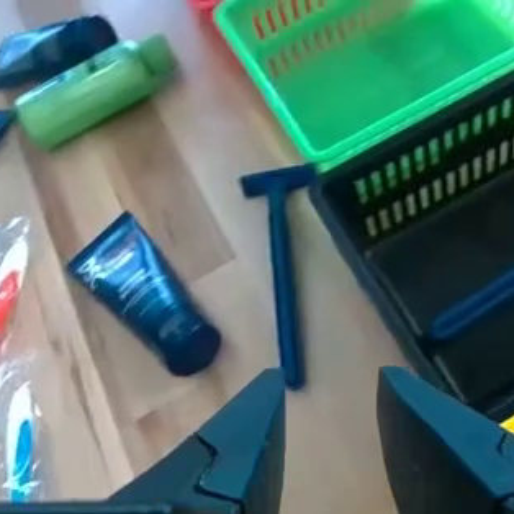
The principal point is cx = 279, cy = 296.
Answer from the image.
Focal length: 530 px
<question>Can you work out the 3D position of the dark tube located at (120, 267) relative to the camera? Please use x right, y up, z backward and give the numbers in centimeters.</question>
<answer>(-8.3, 1.4, -26.2)</answer>
